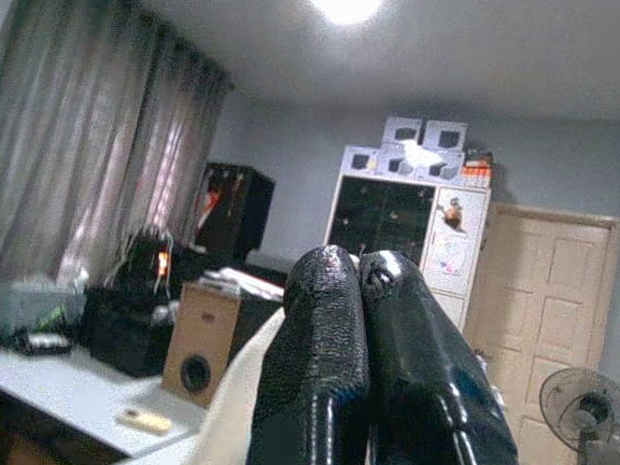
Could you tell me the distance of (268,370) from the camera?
6.6cm

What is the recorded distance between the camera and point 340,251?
0.091 meters

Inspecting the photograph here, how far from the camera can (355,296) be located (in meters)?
0.075

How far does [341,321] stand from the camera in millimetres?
68

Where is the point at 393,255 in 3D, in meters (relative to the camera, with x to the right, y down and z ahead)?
(0.017, 0.005, 0.088)

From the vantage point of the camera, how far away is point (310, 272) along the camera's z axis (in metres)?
0.081

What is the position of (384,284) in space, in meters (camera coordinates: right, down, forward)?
(0.014, 0.010, 0.079)

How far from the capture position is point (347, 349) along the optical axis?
0.063 metres

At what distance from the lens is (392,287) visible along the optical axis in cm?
7.7

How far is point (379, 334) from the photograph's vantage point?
0.069m

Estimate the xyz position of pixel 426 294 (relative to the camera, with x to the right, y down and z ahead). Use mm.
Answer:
(21, 11, 77)

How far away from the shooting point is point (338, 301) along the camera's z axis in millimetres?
71
